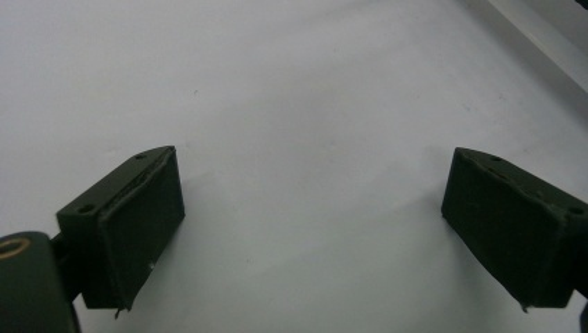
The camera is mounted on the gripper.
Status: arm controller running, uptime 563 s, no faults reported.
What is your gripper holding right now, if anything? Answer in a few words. Nothing, it's empty
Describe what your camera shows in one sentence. Two dark gripper fingers are spread apart over a mostly bare, pale surface with a few small specks on it.
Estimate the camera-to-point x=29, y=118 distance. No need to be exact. 6 inches.
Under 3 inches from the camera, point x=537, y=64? No.
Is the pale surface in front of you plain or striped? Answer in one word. Plain
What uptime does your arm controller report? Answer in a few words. 563 s
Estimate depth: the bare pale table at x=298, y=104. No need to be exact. 6 inches.
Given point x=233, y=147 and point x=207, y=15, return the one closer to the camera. Point x=233, y=147.
